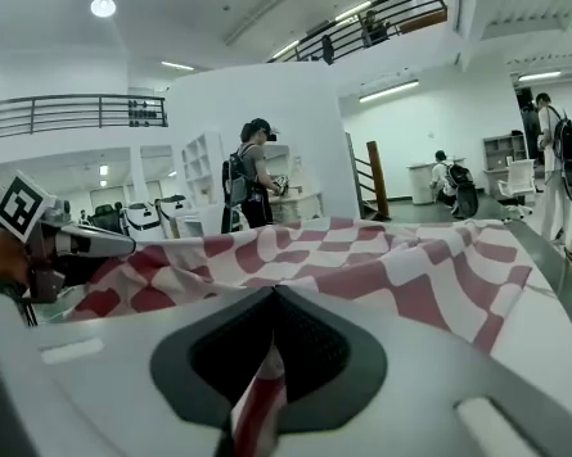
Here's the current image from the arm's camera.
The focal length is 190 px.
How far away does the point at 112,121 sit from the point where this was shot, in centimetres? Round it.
310 centimetres

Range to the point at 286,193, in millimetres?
1824 millimetres

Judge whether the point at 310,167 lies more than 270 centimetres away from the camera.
Nope

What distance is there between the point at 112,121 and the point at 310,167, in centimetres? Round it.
476 centimetres

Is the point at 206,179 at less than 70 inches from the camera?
Nope

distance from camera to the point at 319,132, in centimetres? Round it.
182 centimetres

